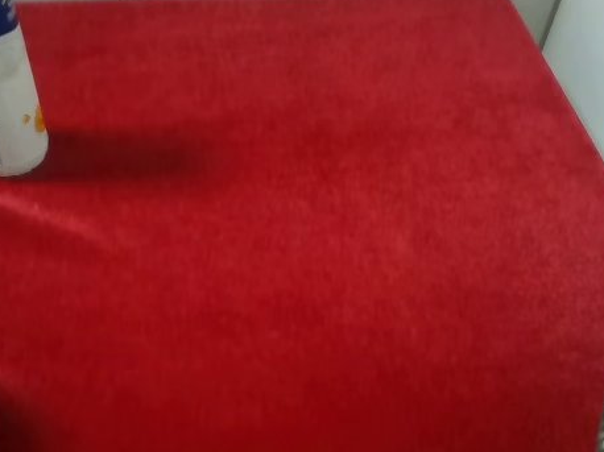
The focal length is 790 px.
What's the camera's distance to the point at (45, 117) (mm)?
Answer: 550
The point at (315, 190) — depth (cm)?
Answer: 52.3
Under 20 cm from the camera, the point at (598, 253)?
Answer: no
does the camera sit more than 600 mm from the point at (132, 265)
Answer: no
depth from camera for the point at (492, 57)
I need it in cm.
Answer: 63.4
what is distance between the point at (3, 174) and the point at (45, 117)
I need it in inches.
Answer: 2.5
